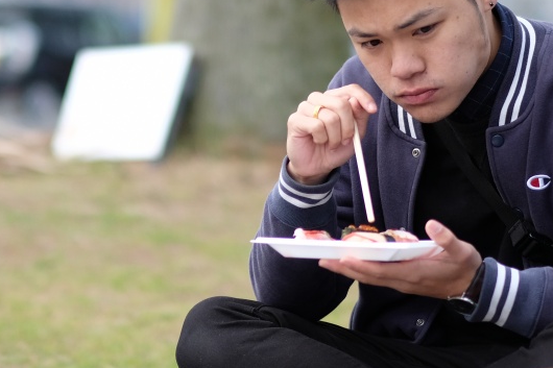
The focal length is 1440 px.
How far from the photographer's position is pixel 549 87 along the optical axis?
2.75 metres

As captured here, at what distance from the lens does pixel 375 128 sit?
9.66ft

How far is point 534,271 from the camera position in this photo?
8.57 ft

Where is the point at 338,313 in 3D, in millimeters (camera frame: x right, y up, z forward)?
(236, -493, 5532)

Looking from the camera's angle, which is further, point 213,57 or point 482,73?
point 213,57

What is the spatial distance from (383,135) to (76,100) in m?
6.79

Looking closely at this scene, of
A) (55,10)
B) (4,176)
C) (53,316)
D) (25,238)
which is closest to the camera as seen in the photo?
(53,316)

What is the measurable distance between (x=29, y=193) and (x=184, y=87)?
1.51 meters

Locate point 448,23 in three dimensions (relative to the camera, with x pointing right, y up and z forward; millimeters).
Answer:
(318, 299, 2680)

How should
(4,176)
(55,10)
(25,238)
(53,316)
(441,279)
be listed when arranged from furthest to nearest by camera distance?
(55,10), (4,176), (25,238), (53,316), (441,279)

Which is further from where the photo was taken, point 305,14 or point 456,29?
point 305,14

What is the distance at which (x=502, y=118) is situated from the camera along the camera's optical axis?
2.76 metres

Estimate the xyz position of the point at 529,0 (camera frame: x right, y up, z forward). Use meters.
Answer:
(6.58, 4.78, 37.62)

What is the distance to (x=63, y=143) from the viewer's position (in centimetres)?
931

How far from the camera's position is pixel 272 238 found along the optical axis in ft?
8.81

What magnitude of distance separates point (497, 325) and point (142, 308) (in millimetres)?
3130

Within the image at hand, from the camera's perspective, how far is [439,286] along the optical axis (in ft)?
8.42

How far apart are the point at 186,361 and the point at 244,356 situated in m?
0.16

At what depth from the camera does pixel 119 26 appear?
2173 centimetres

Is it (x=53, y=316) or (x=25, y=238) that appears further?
(x=25, y=238)

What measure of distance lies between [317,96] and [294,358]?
1.67 ft

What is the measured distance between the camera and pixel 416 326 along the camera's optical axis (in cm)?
292

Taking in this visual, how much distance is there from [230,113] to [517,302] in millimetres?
6583
